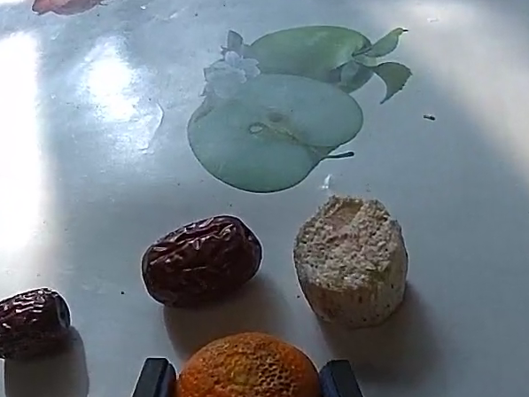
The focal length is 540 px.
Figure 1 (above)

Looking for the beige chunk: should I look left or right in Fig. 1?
right
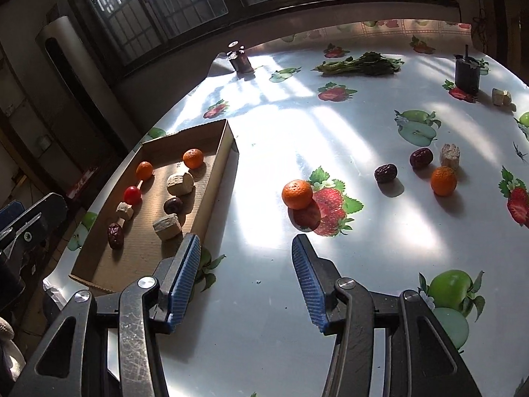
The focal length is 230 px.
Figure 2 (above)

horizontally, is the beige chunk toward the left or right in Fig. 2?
left
